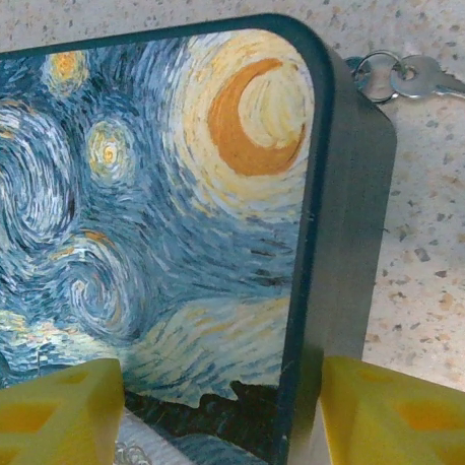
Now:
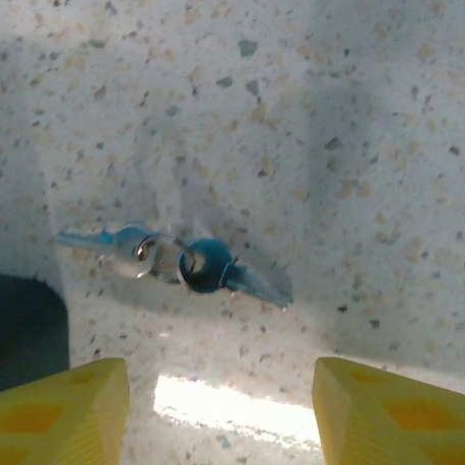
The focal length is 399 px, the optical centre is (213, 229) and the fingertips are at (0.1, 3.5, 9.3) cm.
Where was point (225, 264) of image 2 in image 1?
[433, 75]
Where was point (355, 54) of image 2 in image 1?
out of view
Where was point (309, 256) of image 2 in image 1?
out of view
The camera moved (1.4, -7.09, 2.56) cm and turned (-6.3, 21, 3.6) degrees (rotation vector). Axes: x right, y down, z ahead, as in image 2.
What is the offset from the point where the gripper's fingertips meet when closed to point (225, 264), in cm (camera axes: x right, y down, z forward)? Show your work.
In image 1: (433, 75)
Lens distortion: small
Corrected for the turn = (433, 75) rotated by (6.3, -21, -3.6) degrees = (264, 35)
Shift in y = 35 − 264 = -229 px
Pixels from centre = 35 − 229 = -194 px
Depth = (focal length × move down − pixels from centre × move ahead) / shift = (399 × (-7.09) − (-194) × 2.56) / (-229) = (-2828.91 − (-496.64)) / (-229) = -2332.27 / (-229) = 10.2 cm
Right of the camera = (x − centre x) × depth / focal length = (225 − 213) × 10.2 / 399 = 0.3 cm
Down from the camera = (y − centre y) × depth / focal length = (264 − 229) × 10.2 / 399 = 0.9 cm
From the fingertips = (right, down, depth) − fingertips = (0.3, 0.9, 10.2) − (0.1, 3.5, 9.3) = (0.2, -2.6, 0.9) cm
If I closed now, would that point be between the fingertips? no
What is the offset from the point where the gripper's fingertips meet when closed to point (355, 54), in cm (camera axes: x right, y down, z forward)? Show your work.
In image 1: out of view, so can't triangulate
Depth ≈ 8.7 cm
Right of the camera = (x − centre x) × depth / focal length = (355 − 213) × 8.7 / 399 = 3.1 cm
Down from the camera = (y − centre y) × depth / focal length = (54 − 229) × 8.7 / 399 = -3.8 cm
From the fingertips = (right, down, depth) − fingertips = (3.1, -3.8, 8.7) − (0.1, 3.5, 9.3) = (3.0, -7.3, -0.6) cm
If I closed now, would that point be between the fingertips? no
